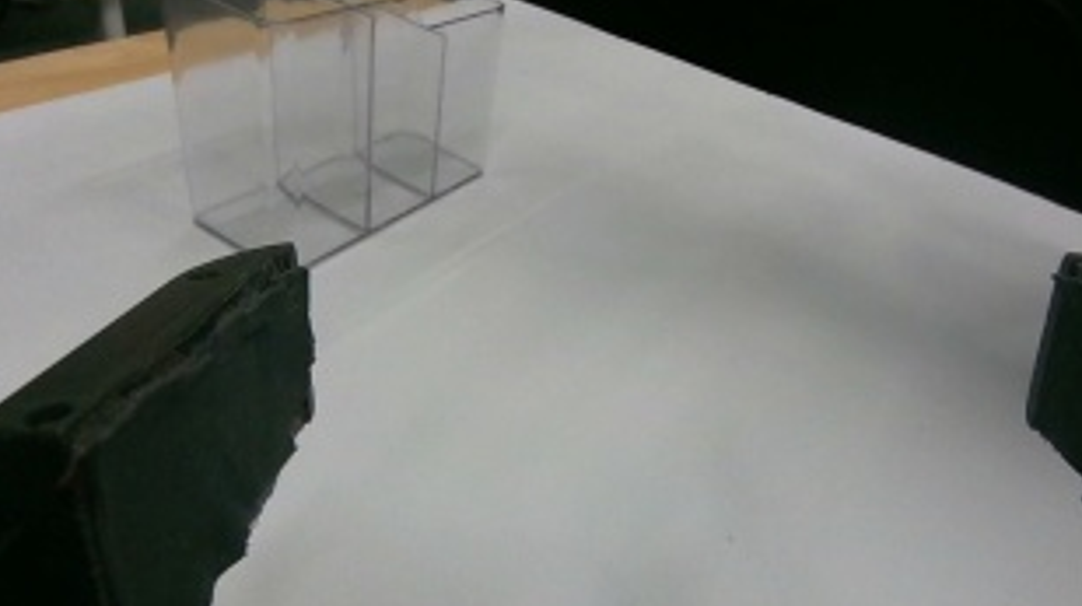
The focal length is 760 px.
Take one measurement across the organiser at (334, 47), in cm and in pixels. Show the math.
Actual span: about 12.9 cm
Edge pixels: (181, 121), (490, 80)
Span in pixels = sqrt((490 - 181)^2 + (121 - 80)^2) = 312 px
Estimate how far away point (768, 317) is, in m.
0.332
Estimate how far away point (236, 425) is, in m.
0.072
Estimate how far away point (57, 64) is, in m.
0.443
